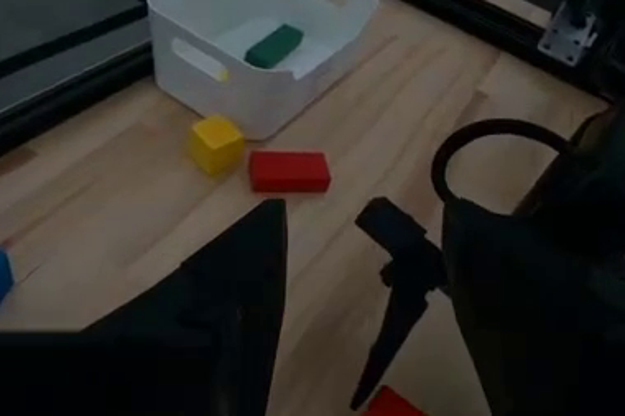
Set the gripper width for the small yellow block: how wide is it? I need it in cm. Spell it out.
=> four centimetres
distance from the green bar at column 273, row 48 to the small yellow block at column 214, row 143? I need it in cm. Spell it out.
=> seventeen centimetres
